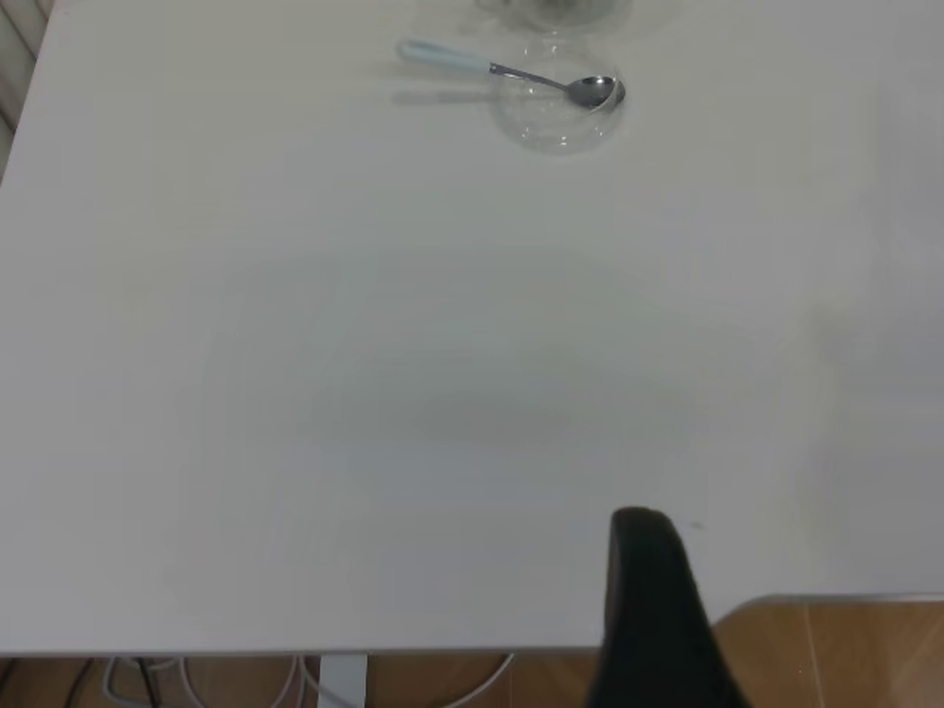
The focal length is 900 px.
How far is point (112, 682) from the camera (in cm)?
130.1
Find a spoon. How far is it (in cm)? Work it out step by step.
Position in the image: (587, 92)
Endpoints: (399, 54), (623, 97)
Size in the image = √((623 − 399)² + (97 − 54)²) = 228 px
True size ≈ 15.2 cm
Distance = focal length × true size ÷ size in the image = 900 × 15.2 ÷ 228 = 60.0 cm
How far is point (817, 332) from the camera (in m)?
0.514
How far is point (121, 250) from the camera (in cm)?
54.8
